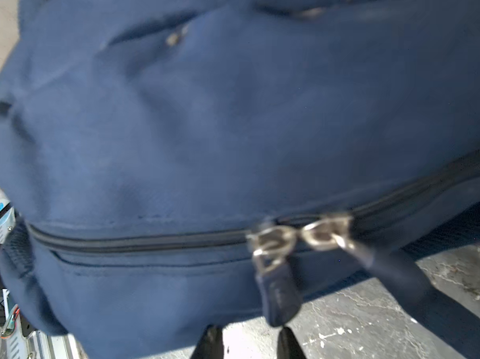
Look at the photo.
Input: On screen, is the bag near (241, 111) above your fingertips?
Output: yes
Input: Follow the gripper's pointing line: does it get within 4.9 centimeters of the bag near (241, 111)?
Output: no
